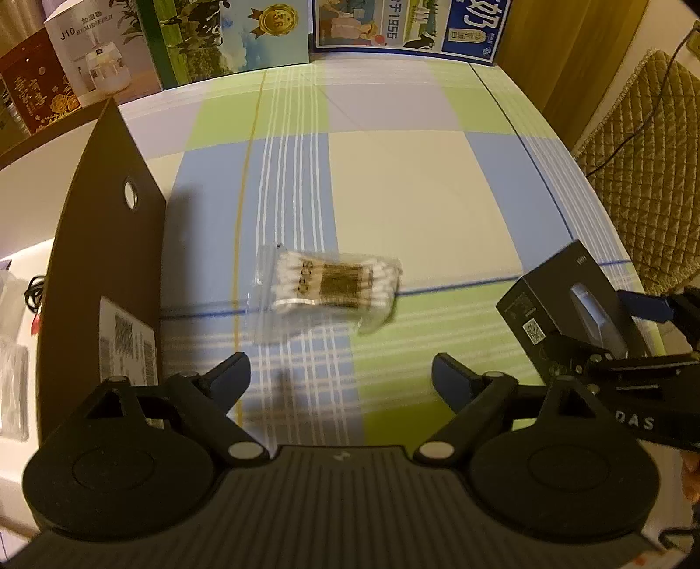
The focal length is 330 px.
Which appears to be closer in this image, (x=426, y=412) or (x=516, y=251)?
(x=426, y=412)

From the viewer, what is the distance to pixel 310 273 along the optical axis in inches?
7.94

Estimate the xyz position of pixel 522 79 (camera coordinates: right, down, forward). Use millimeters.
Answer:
(378, -416, 512)

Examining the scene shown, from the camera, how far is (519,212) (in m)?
0.26

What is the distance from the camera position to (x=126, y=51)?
262 mm

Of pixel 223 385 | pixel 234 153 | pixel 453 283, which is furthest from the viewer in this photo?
pixel 234 153

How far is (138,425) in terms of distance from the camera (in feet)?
0.20

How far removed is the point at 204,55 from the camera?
0.31 meters

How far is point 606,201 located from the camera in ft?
1.86

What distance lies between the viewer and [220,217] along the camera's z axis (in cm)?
24.6

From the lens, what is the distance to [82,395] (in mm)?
96

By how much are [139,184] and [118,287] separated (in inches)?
3.35

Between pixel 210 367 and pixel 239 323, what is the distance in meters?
0.04

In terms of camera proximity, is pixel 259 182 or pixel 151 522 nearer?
pixel 151 522

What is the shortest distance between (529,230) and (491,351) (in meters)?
0.12

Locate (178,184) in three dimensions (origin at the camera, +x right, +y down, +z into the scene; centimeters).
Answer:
(-14.8, -8.5, 26.2)

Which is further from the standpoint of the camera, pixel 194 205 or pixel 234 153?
pixel 234 153

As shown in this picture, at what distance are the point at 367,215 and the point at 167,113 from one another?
10.99 inches

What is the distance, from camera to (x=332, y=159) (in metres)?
0.28

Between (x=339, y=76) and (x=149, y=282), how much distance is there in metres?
0.32

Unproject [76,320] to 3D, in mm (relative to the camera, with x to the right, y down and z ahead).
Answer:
(-114, 18, 105)

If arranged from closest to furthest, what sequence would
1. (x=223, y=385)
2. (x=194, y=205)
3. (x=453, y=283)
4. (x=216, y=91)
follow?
(x=223, y=385), (x=453, y=283), (x=194, y=205), (x=216, y=91)

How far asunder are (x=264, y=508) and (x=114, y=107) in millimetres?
227
